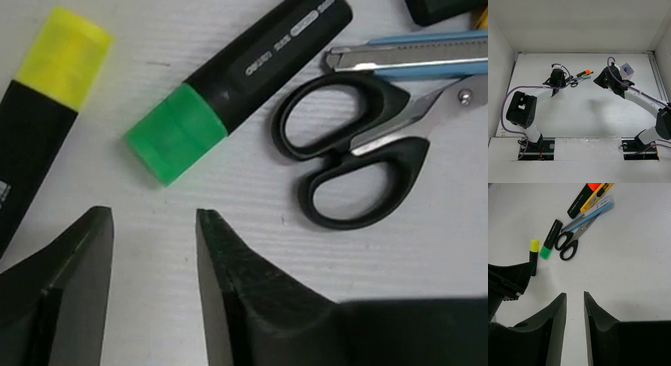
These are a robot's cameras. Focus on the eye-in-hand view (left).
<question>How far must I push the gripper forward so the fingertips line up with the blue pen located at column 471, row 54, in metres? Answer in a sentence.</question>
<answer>The approach-axis offset between the TCP and the blue pen located at column 471, row 54 is 0.083 m.</answer>
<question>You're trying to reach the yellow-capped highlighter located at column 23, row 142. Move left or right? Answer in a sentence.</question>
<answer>To bring the tool in line with the yellow-capped highlighter located at column 23, row 142, nudge it left.</answer>
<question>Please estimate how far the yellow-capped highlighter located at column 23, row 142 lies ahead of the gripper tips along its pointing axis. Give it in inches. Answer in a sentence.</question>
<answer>Measured along the approach axis, the fingertips are short of the yellow-capped highlighter located at column 23, row 142 by 1.5 in.</answer>
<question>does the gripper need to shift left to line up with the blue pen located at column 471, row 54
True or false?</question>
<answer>False.</answer>
